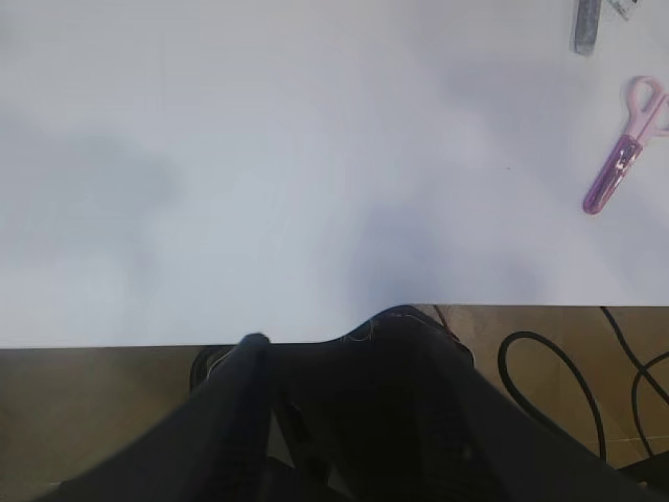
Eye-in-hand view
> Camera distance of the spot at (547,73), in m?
0.391
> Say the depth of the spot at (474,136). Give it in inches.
14.7
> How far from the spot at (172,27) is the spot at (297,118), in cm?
9.3
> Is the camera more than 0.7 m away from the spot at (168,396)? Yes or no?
yes
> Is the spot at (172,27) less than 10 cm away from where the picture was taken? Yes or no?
no
